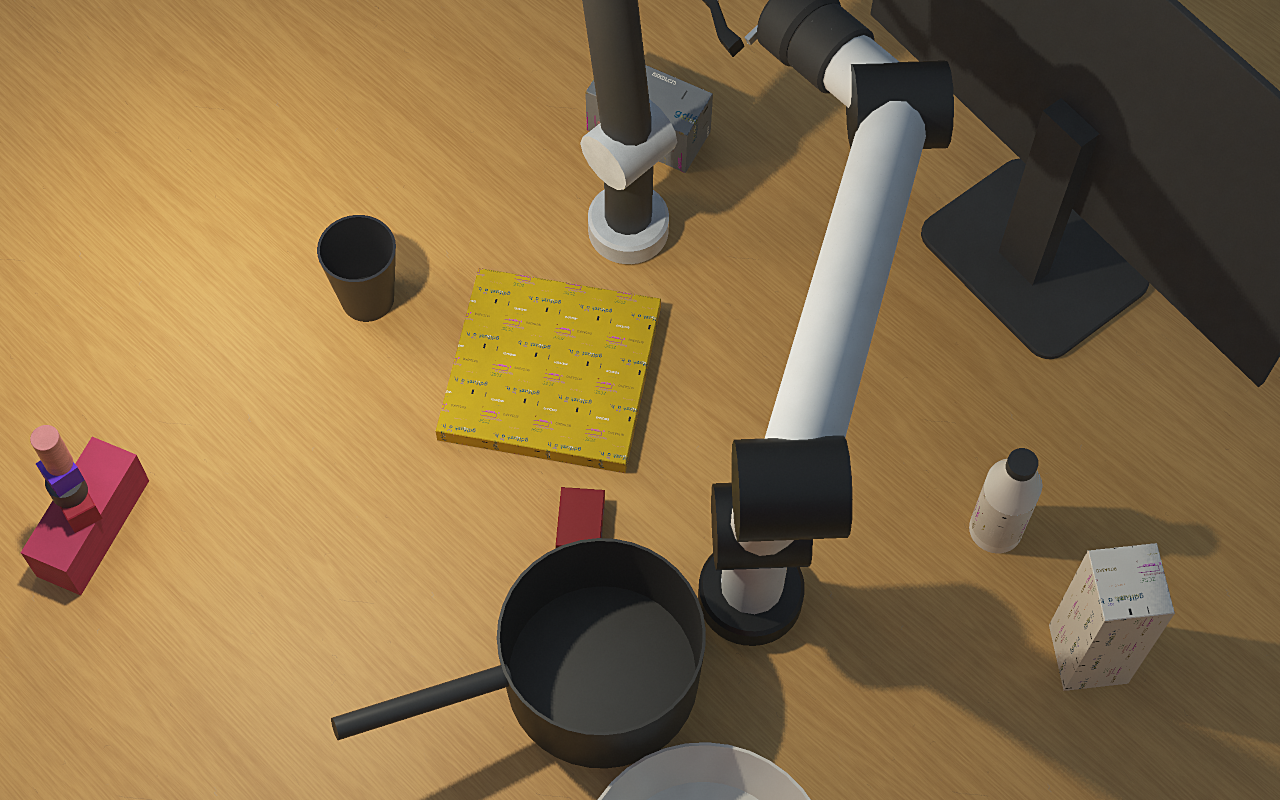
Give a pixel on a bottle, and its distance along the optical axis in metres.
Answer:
(1006, 502), 2.011 metres

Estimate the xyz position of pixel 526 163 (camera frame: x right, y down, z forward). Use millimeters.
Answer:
(-130, -270, 2330)

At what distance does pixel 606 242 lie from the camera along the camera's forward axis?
2244mm

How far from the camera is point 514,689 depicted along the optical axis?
1923 millimetres

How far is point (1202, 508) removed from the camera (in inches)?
84.24

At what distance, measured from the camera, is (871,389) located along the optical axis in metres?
2.20

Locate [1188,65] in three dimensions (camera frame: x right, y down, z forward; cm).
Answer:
(49.5, -30.2, 184.0)

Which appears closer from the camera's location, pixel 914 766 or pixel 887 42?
pixel 914 766

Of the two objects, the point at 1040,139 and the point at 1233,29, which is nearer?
the point at 1040,139

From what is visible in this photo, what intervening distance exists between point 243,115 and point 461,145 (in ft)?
0.84

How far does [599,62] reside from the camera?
199.8 centimetres

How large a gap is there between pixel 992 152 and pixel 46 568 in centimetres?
113.8

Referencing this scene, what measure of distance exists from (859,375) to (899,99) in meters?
0.31

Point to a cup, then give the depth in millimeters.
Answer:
(360, 258), 2228 millimeters

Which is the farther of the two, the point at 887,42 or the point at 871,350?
the point at 887,42

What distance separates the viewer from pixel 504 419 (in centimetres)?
215.4

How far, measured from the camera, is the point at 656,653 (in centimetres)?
205.7

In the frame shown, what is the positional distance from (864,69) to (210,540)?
2.713ft

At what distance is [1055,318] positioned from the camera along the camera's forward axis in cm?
223.1
